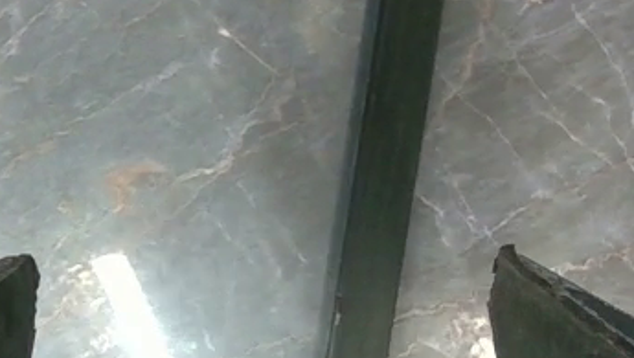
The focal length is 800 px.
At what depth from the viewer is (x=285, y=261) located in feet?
0.779

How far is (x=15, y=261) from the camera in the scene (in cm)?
13.7

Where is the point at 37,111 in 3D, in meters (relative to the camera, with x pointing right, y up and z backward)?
(-0.086, 0.021, -0.239)

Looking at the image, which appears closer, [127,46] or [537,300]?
[537,300]

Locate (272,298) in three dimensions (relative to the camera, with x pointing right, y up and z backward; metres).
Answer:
(-0.014, -0.036, -0.239)

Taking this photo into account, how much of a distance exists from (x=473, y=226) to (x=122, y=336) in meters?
0.112

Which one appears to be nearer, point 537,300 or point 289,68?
point 537,300

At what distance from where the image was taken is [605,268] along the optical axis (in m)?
0.231

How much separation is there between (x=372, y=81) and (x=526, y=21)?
1.82 inches

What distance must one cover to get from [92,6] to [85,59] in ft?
0.053

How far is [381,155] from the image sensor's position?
22.8 centimetres

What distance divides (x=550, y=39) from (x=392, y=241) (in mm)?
72

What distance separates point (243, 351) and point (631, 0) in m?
0.150

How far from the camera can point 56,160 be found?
240 mm

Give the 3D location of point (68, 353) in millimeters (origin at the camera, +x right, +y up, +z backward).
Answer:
(-78, -55, -245)

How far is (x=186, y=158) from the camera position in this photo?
237mm

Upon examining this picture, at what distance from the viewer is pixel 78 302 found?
0.799 feet

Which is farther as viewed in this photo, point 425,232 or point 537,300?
point 425,232

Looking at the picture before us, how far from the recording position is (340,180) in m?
0.235

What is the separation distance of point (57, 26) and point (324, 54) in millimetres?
81

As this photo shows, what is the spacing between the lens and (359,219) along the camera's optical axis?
0.229 metres
